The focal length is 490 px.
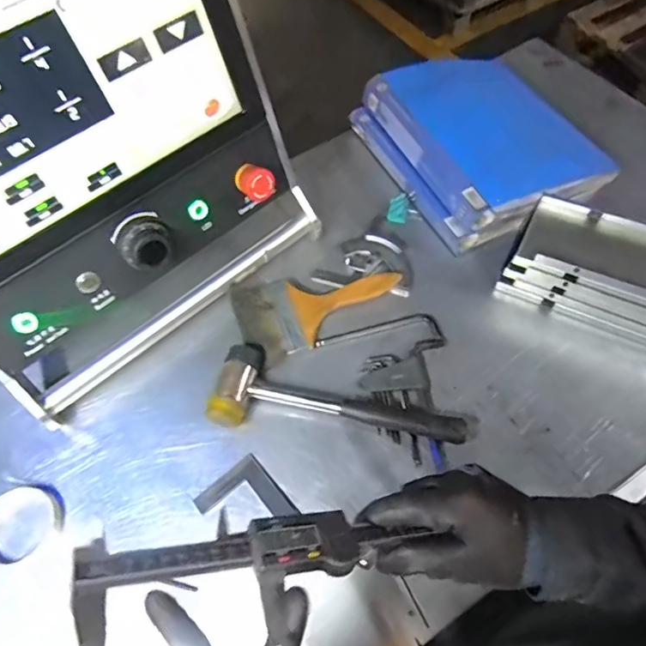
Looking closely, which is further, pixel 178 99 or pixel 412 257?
pixel 412 257

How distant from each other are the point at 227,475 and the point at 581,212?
21.81 inches

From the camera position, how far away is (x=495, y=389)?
600 millimetres

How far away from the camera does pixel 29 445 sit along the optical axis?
607mm

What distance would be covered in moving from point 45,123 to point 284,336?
342 mm

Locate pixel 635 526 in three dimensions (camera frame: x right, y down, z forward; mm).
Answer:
(224, 146, 347)

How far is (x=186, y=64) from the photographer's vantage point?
50.2 cm

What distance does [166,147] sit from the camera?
52.9cm

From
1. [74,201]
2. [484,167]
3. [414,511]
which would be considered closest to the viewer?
[414,511]

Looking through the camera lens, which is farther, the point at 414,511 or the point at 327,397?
the point at 327,397

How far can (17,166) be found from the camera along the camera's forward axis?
1.482 feet

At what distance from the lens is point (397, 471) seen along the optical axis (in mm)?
557

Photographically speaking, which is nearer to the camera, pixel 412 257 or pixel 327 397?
pixel 327 397

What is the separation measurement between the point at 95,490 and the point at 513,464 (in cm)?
48.7

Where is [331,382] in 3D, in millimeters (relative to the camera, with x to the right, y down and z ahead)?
(11, 75, 620)

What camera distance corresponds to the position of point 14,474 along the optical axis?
0.586 metres

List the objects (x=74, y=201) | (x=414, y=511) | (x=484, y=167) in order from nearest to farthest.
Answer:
(x=414, y=511) < (x=74, y=201) < (x=484, y=167)

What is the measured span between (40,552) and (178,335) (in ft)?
0.965

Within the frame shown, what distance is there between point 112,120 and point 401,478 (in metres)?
0.484

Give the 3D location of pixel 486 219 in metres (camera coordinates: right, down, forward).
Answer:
(0.223, -0.141, 0.664)

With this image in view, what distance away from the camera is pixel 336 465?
567 mm

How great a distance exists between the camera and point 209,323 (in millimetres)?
670

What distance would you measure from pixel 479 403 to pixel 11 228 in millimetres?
539
